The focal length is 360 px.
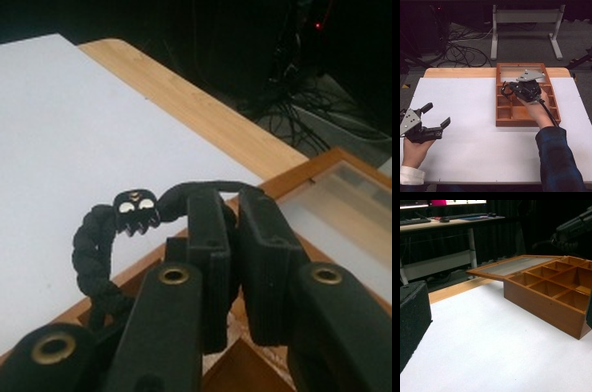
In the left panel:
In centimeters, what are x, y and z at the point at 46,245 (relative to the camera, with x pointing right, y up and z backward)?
(-11.1, -3.7, -26.2)

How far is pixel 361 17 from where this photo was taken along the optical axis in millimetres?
1627

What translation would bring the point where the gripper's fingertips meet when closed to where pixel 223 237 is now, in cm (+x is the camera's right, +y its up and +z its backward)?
(-0.1, -0.2, 3.6)

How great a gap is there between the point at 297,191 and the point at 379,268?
0.084 metres

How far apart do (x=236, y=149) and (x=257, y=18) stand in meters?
1.240

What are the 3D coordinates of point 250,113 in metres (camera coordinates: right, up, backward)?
(0.255, 0.385, -1.665)

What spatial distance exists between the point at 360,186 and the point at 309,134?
4.736 ft

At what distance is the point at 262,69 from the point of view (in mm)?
1555

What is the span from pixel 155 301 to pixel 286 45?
71.27 inches

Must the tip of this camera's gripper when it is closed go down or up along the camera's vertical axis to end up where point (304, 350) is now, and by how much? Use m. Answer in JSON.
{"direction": "down", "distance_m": 0.022}

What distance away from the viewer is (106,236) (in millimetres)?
92

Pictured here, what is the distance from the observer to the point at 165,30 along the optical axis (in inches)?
56.53

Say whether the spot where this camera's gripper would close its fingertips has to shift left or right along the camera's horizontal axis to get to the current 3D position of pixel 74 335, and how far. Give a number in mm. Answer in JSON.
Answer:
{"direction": "left", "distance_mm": 26}

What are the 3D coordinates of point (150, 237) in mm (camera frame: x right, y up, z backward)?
(-36, -33, -282)

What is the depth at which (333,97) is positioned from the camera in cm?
199.5

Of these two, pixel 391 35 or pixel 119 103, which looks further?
pixel 391 35

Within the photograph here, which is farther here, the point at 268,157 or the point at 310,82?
the point at 310,82

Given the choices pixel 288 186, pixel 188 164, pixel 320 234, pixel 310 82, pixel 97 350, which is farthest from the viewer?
pixel 310 82

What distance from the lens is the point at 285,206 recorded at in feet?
0.920

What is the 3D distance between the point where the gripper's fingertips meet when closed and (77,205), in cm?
21.0

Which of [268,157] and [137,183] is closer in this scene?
[137,183]

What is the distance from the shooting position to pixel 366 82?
65.47 inches

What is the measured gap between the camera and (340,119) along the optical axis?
5.982ft

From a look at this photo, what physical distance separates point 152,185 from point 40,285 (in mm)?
129

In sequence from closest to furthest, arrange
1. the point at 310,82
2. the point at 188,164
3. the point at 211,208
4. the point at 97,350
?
1. the point at 97,350
2. the point at 211,208
3. the point at 188,164
4. the point at 310,82

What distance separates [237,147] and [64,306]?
0.260 metres

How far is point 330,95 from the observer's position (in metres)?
2.003
